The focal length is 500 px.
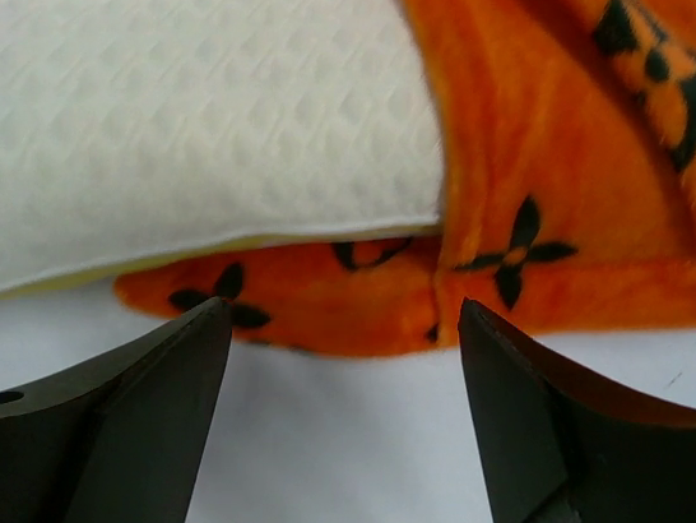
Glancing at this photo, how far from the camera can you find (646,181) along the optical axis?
0.605 ft

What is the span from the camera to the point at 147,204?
0.178m

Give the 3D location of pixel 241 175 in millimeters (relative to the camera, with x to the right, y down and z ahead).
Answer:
(-38, -30, 178)

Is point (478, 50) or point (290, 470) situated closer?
point (478, 50)

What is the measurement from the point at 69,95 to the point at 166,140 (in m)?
0.039

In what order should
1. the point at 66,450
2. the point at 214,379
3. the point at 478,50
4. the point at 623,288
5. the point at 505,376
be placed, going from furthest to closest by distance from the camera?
the point at 623,288 > the point at 478,50 > the point at 214,379 > the point at 505,376 > the point at 66,450

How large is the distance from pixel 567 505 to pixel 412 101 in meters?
0.140

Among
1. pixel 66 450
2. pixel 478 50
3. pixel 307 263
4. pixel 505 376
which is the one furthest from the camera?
pixel 307 263

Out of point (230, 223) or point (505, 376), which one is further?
point (230, 223)

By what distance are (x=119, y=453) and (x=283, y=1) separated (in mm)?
167

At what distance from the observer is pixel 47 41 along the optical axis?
17.9 cm

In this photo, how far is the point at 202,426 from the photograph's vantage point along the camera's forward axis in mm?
126

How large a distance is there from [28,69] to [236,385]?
17.2 centimetres

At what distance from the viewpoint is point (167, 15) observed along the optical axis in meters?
0.184

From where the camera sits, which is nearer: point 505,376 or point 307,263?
point 505,376

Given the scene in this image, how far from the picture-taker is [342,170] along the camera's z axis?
0.179 metres

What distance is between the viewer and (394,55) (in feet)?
0.583

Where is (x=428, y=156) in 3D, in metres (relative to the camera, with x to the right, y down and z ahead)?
(0.029, -0.038, 0.179)

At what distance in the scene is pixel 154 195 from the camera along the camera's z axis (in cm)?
17.7

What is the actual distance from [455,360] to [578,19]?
0.599ft

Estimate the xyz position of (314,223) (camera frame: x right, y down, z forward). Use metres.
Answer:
(-0.013, -0.014, 0.187)

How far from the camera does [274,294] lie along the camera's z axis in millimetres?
260

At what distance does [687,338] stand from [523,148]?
21.0 cm
